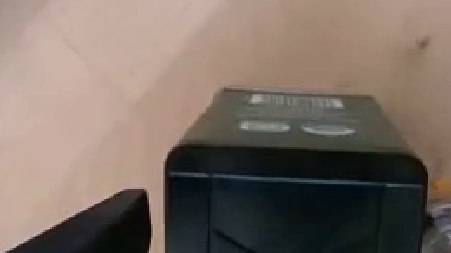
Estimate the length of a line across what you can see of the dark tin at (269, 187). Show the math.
Actual span: about 5.5 cm
Endpoints: (163, 181), (427, 196)
Span in pixels = sqrt((427 - 163)^2 + (196 - 181)^2) = 264 px
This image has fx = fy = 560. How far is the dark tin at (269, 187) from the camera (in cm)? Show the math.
Depth = focal length * actual span / span in pixels = 560 * 5.5 / 264 = 11.7 cm
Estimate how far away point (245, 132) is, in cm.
13.0
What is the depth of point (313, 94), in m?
0.190
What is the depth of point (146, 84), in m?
0.196
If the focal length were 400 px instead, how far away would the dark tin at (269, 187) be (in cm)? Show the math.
Depth = focal length * actual span / span in pixels = 400 * 5.5 / 264 = 8.3 cm
